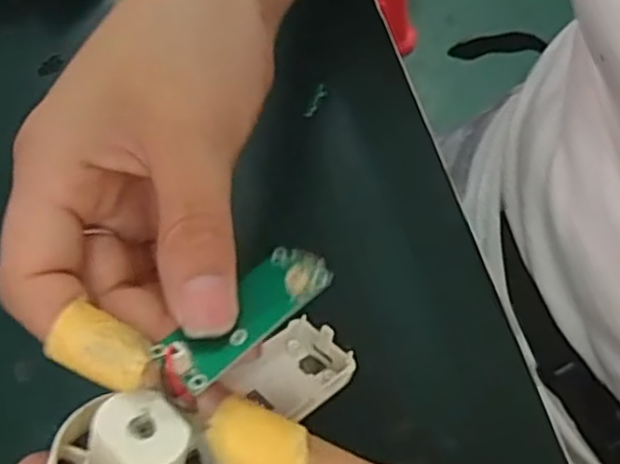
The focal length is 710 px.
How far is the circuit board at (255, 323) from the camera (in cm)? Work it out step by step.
Opposite edges: (164, 386), (322, 257)
Physical span ≈ 5.2 cm
Apparent span = sqrt((322 - 164)^2 + (386 - 257)^2) = 204 px
Distance = focal length * physical span / apparent span = 710 * 5.2 / 204 = 18.1 cm
